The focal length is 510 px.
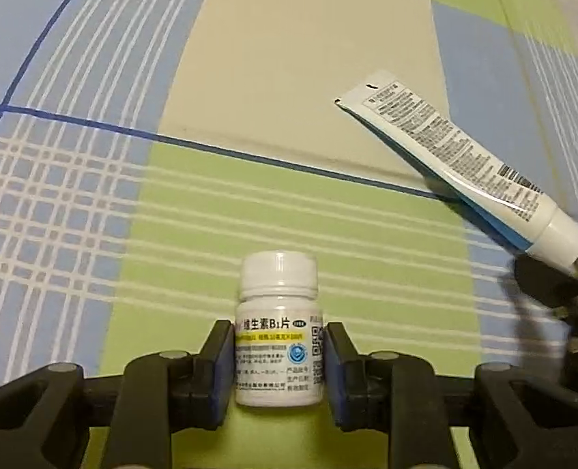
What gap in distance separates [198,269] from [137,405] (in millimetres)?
104

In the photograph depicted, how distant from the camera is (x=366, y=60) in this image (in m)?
0.27

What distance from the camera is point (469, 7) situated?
33.7 cm

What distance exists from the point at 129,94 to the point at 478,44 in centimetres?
23.2

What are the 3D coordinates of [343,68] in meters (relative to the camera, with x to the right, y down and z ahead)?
(0.029, -0.088, 0.261)

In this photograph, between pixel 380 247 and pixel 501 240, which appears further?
pixel 501 240

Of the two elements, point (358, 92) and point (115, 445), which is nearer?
point (115, 445)

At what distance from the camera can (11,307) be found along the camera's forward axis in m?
0.16

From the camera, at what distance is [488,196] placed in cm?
22.2

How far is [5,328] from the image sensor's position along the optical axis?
6.03 inches

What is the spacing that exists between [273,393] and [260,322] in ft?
0.07

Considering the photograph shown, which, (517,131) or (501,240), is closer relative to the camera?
(501,240)

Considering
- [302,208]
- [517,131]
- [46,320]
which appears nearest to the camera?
[46,320]

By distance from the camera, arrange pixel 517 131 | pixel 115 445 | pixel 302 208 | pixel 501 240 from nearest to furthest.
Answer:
pixel 115 445, pixel 302 208, pixel 501 240, pixel 517 131

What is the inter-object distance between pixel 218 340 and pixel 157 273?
0.06m

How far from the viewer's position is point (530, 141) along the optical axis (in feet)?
0.91

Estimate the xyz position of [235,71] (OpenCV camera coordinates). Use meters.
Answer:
(-0.026, -0.079, 0.239)

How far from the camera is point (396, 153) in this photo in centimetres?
24.0

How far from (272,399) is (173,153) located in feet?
0.37

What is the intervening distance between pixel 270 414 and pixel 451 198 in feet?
0.44

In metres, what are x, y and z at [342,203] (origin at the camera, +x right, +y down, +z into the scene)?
(0.023, -0.013, 0.217)

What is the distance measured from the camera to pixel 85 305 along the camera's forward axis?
0.545ft

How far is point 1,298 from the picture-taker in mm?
157
